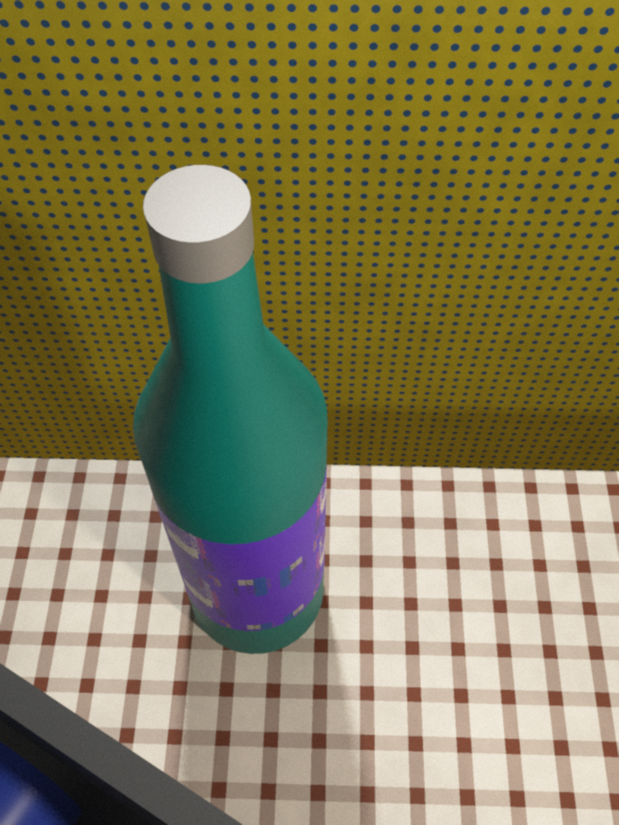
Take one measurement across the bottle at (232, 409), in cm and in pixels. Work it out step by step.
Actual span ≈ 7.3 cm
Endpoints: (135, 409), (326, 409)
Span in pixels = 326 − 135 = 191 px
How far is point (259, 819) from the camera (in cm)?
43.7
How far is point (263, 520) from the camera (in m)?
0.34
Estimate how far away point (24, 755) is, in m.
0.45
